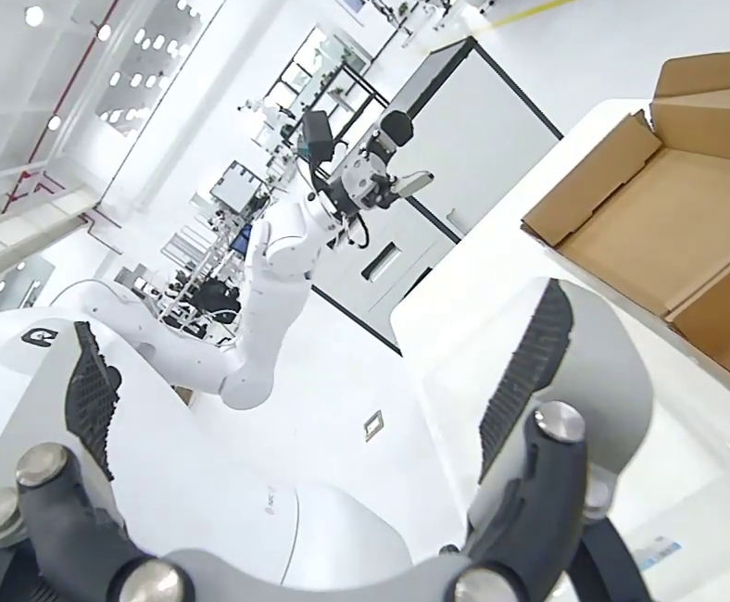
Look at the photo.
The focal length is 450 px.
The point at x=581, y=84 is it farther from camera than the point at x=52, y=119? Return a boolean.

False

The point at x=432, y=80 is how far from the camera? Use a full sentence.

The depth of the point at x=432, y=80 is 104 cm.

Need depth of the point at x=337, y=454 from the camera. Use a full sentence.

The camera depth at the point at x=337, y=454 is 235 cm.

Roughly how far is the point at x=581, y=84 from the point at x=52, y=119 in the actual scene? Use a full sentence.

From the point at x=581, y=84 to the point at x=52, y=119 it is 618 cm.

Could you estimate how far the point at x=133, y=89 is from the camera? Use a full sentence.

The z-distance from the camera to the point at x=133, y=89 is 553 cm.

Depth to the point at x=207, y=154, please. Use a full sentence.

The z-distance from the camera to the point at x=207, y=154 is 581 cm.

